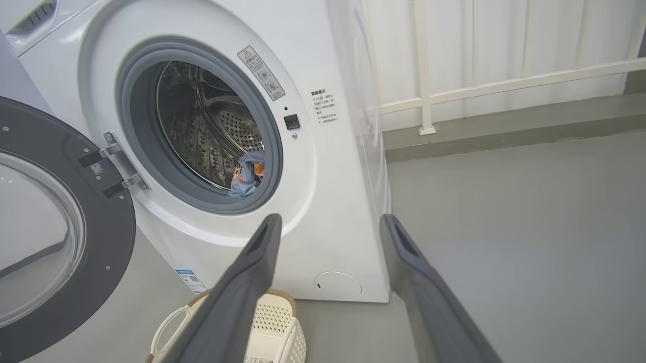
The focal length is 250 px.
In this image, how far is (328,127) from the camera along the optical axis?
375 millimetres

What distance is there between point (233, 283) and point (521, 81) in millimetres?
1326

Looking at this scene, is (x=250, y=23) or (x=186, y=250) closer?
(x=250, y=23)

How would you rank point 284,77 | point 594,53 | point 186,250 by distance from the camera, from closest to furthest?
point 284,77 < point 186,250 < point 594,53

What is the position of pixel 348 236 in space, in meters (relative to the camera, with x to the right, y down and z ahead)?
(0.051, 0.110, 0.478)

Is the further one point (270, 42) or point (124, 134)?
point (124, 134)

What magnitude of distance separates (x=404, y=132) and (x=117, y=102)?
109.1 centimetres

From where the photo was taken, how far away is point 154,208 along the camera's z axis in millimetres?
587

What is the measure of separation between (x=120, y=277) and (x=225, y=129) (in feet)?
1.571

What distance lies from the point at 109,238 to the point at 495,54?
55.15 inches

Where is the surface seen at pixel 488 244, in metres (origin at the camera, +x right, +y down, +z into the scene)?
(0.442, 0.172, 0.645)

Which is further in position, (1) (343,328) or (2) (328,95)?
(1) (343,328)

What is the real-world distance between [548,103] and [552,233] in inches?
30.60

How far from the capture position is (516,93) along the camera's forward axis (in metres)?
1.070

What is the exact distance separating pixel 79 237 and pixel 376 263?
1.910 ft

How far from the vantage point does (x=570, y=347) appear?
15.80 inches

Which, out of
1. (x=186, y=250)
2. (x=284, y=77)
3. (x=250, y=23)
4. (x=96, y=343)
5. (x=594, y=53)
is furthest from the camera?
(x=594, y=53)

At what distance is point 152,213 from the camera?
584mm

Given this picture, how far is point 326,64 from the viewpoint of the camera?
1.082 feet

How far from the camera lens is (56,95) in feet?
1.509

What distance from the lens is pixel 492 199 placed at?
2.549ft

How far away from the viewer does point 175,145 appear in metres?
0.609

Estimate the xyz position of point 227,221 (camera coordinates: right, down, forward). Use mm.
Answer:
(-216, 96, 567)
